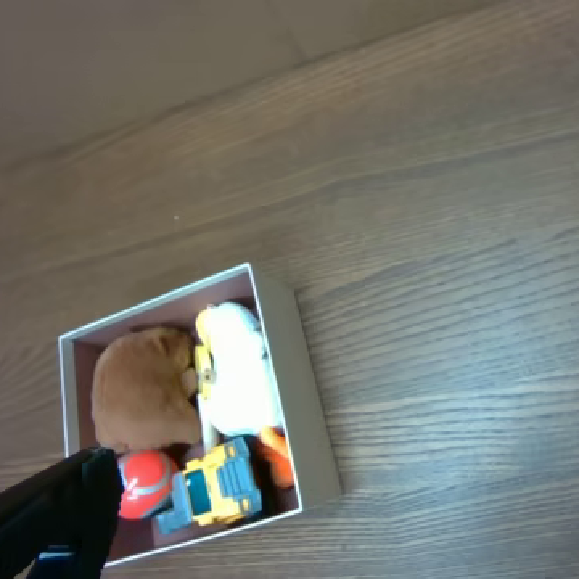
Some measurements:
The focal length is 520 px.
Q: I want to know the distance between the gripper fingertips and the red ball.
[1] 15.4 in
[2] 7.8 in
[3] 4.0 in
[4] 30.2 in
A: [1]
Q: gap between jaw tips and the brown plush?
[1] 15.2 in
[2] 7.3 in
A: [1]
